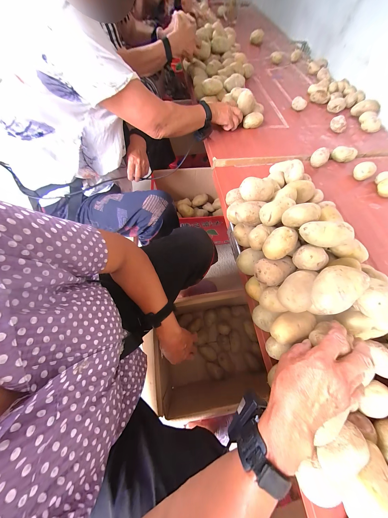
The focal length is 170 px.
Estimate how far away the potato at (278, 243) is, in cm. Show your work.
Endpoints: (263, 243), (297, 243)
Real size ≈ 6.6 cm
Apparent size = 297 - 263 = 34 px
Distance from the camera = focal length · real size / apparent size = 170 · 6.6 / 34 = 33.0 cm
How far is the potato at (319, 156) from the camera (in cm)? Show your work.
Endpoints: (319, 148), (319, 167)
Real size ≈ 6.5 cm
Apparent size = 167 - 148 = 19 px
Distance from the camera = focal length · real size / apparent size = 170 · 6.5 / 19 = 58.2 cm
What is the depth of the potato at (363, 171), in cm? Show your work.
Endpoints: (352, 171), (376, 171)
Real size ≈ 7.9 cm
Apparent size = 376 - 352 = 24 px
Distance from the camera = focal length · real size / apparent size = 170 · 7.9 / 24 = 56.0 cm
